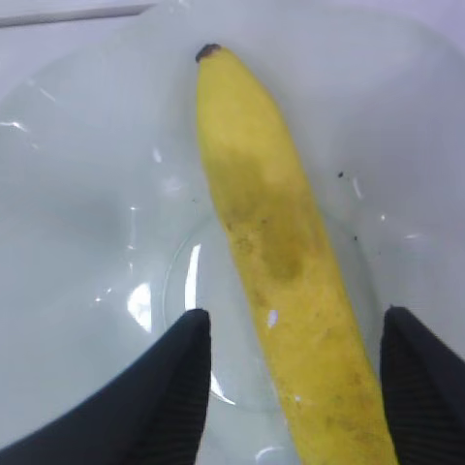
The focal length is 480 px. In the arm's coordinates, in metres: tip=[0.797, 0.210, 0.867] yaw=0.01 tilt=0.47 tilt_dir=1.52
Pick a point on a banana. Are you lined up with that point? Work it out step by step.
Banana: pixel (325, 380)
Going straight down, the gripper lands at: (292, 322)
Gap right in the picture ≈ 0.012 m
Gap up in the picture ≈ -0.019 m
Picture right, in the arm's axes = (cos(yaw), sin(yaw)) = (cos(0.01), sin(0.01)) = (1.000, 0.010)
Picture up, in the arm's axes = (-sin(yaw), cos(yaw)) = (-0.010, 1.000)
Move = gap right × picture right + gap up × picture up = 0.012 × (1.000, 0.010) + (-0.019) × (-0.010, 1.000) = (0.012, -0.019) m
New position = tip + move = (0.797, 0.210) + (0.012, -0.019) = (0.809, 0.191) m
Distance to move = √(0.012² + (-0.019)²) = 0.022 m
Lined up (within 0.02 m)? 0.022 ≥ 0.02, so no
